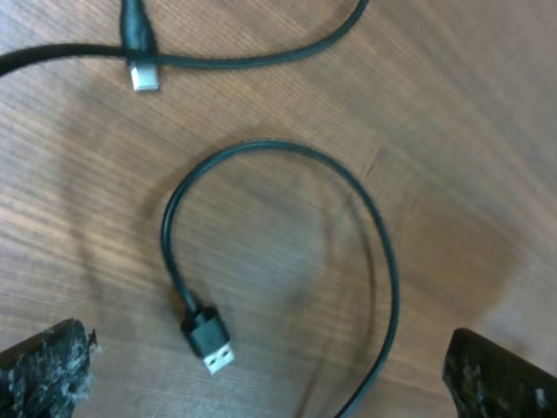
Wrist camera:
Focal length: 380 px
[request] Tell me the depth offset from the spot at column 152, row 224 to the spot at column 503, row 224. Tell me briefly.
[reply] Something like 4.0 in.
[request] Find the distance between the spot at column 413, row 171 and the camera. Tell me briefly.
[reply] Close to 7.5 in.
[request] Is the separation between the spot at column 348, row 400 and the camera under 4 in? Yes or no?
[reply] no
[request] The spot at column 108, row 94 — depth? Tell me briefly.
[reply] I'd say 4.7 in.
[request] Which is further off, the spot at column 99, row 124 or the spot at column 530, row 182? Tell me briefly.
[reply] The spot at column 530, row 182 is further.
